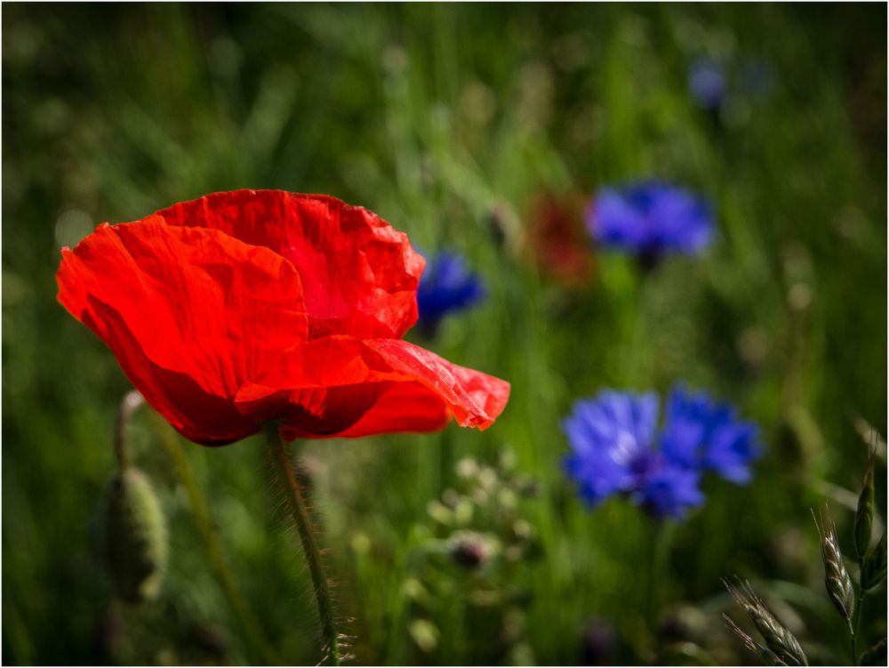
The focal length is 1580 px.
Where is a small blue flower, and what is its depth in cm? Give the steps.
Position in the image: (652, 454)
Opposite edges: (565, 457), (759, 448)
Size in the image = √((759 - 565)² + (457 - 448)²) = 194 px
Physical size ≈ 4.1 cm
Depth = focal length · physical size / size in the image = 1580 · 4.1 / 194 = 33.4 cm
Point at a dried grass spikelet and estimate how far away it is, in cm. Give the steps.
Position in the image: (835, 567)
Opposite edges: (824, 506), (847, 621)
Size in the image = √((847 - 824)² + (621 - 506)²) = 117 px
Physical size ≈ 1.6 cm
Depth = focal length · physical size / size in the image = 1580 · 1.6 / 117 = 21.6 cm
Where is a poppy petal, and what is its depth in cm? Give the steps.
Position in the image: (369, 390)
Opposite edges: (241, 390), (508, 392)
Size in the image = √((508 - 241)² + (392 - 390)²) = 267 px
Physical size ≈ 4.0 cm
Depth = focal length · physical size / size in the image = 1580 · 4.0 / 267 = 23.7 cm
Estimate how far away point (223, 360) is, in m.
0.230
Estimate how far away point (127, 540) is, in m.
0.301
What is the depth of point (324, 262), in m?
0.240
